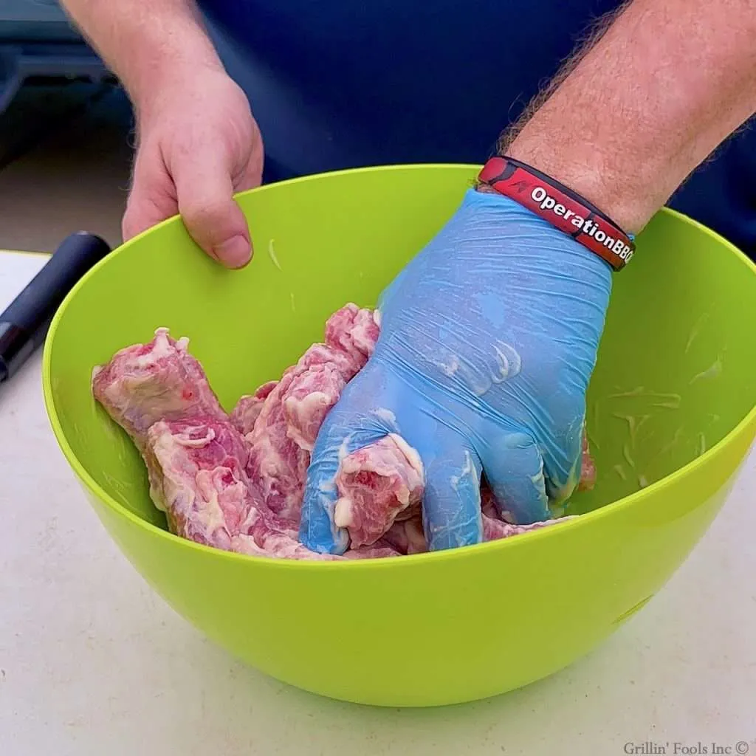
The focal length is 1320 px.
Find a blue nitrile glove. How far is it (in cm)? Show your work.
Position in the image: (475, 374)
Edges: (342, 553), (554, 229)
Apparent size = √((554 − 342)² + (553 − 229)²) = 387 px
Physical size ≈ 16.6 cm
Distance from the camera = focal length × physical size / apparent size = 1320 × 16.6 / 387 = 56.6 cm
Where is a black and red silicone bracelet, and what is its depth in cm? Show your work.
Position in the image: (559, 209)
Edges: (489, 162), (632, 255)
Apparent size = √((632 − 489)² + (255 − 162)²) = 171 px
Physical size ≈ 7.4 cm
Distance from the camera = focal length × physical size / apparent size = 1320 × 7.4 / 171 = 57.1 cm
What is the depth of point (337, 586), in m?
0.438
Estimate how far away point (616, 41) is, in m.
0.580
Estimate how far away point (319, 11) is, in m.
0.732
